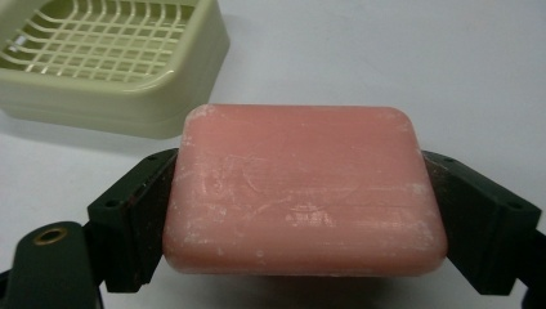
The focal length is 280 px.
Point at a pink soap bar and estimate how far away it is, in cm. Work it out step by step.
Location: (301, 195)
Edges: (304, 275), (307, 107)
Apparent span = √((307 - 304)² + (275 - 107)²) = 168 px
Physical span ≈ 4.8 cm
Distance = focal length × physical span / apparent span = 280 × 4.8 / 168 = 8.0 cm
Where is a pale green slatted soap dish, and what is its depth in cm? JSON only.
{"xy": [111, 62], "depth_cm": 14.8}
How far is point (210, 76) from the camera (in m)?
0.149
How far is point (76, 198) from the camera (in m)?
0.129
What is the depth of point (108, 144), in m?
0.142
